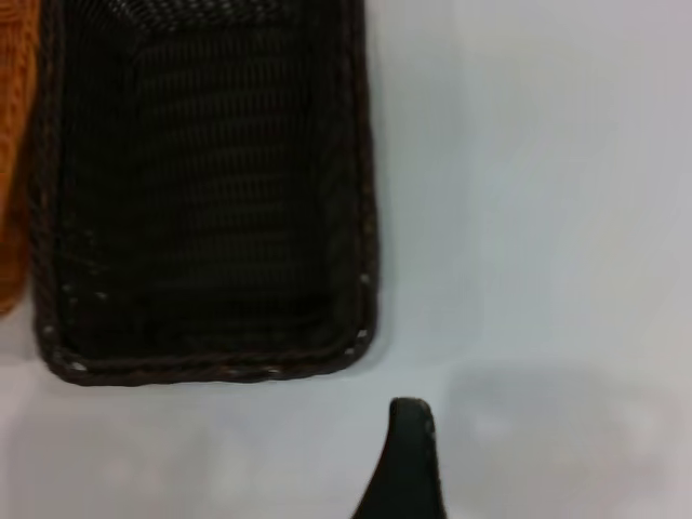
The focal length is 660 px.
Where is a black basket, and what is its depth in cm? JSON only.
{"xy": [205, 195], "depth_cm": 49.3}
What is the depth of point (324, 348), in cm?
37.1
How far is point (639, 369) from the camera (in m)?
0.437
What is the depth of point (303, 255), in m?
0.477
